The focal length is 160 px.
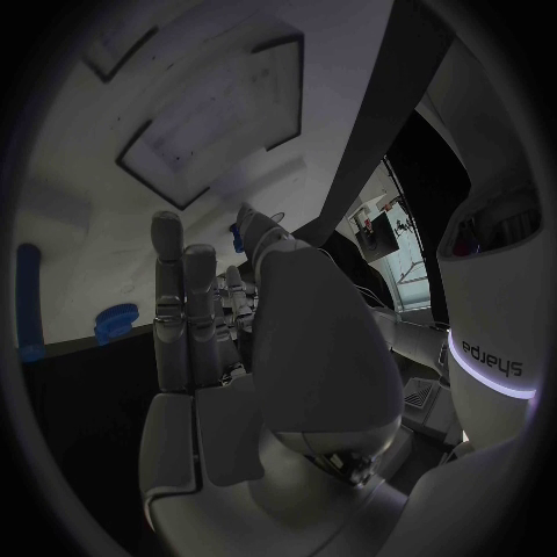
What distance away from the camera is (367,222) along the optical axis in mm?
1460

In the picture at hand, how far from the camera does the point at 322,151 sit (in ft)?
0.37

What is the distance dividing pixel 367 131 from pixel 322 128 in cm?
6.7

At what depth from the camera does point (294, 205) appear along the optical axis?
0.17 metres

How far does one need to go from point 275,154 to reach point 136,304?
0.714 feet

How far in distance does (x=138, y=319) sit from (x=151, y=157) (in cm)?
28.3

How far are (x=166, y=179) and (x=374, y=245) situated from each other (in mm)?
1931

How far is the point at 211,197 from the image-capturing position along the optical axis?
97mm

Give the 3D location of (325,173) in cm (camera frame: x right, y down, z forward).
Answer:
(5.4, -9.0, 14.9)

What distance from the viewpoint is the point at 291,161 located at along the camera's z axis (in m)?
0.11

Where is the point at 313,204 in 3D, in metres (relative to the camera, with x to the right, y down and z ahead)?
(0.056, -0.084, 0.212)

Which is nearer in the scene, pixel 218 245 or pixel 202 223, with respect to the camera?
pixel 202 223

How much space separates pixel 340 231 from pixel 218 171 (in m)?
1.56

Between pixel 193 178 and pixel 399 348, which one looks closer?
pixel 193 178

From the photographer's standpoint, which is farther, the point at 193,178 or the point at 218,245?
the point at 218,245

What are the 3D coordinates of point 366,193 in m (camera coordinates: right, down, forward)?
(0.902, -0.674, 1.310)

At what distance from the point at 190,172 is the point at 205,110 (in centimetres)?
2.2

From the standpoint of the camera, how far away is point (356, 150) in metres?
0.13

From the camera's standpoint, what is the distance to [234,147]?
0.06 metres

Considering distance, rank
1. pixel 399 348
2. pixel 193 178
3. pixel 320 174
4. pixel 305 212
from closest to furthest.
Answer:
pixel 193 178 < pixel 320 174 < pixel 305 212 < pixel 399 348

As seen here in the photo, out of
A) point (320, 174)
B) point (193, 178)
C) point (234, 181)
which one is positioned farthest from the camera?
point (320, 174)

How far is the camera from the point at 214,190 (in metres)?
0.09

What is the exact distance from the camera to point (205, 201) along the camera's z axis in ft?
0.32
